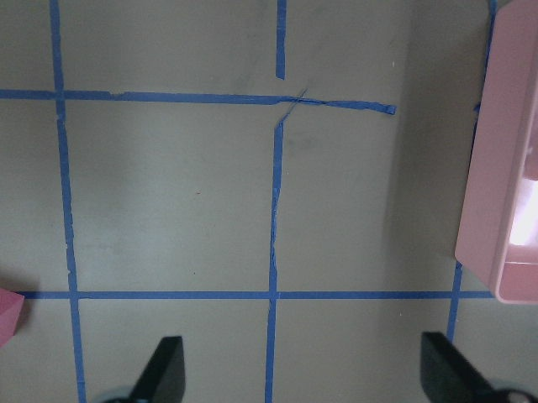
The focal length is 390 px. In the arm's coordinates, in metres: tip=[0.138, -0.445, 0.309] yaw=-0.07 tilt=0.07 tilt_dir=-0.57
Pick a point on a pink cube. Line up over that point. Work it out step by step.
Pink cube: at (10, 300)
Where the gripper would land: (266, 216)
Gap right in the image ≈ -0.301 m
Gap up in the image ≈ -0.086 m
Image right, in the arm's axes = (cos(yaw), sin(yaw)) = (cos(-0.07), sin(-0.07)) = (0.998, -0.070)
Image up, in the arm's axes = (-sin(yaw), cos(yaw)) = (0.070, 0.998)
Move = gap right · image right + gap up · image up = -0.301 · (0.998, -0.070) + (-0.086) · (0.070, 0.998) = (-0.306, -0.065) m
Goal = tip + move = (0.138, -0.445) + (-0.306, -0.065) = (-0.168, -0.510) m
Distance to move = √((-0.306)² + (-0.065)²) = 0.313 m
Already lined up (within 0.02 m)? 0.313 ≥ 0.02, so no
